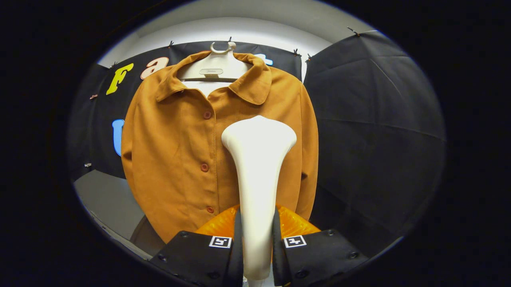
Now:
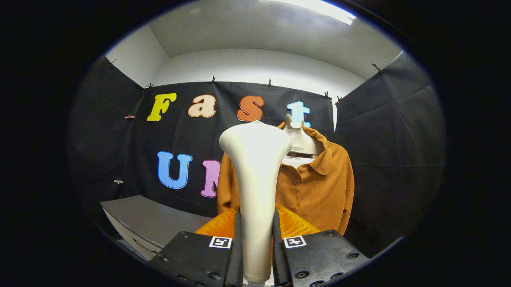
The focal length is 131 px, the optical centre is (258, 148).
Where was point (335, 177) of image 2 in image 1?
[279, 111]
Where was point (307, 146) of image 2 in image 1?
[233, 69]
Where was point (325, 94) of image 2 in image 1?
[295, 51]
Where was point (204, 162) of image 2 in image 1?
hidden
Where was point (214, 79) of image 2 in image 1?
[171, 44]
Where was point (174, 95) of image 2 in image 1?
[131, 65]
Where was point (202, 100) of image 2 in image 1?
[155, 63]
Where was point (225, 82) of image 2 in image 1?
[182, 44]
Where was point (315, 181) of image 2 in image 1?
[240, 114]
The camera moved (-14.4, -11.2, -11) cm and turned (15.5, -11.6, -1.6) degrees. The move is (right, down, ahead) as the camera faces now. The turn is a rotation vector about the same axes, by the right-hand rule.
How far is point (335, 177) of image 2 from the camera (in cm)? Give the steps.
Same point in image 1: (279, 111)
Lens distortion: too large to triangulate
Depth by eye ≈ 33.4 cm
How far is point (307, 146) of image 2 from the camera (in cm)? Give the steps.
Same point in image 1: (233, 69)
Lens distortion: too large to triangulate
Depth by eye ≈ 37.5 cm
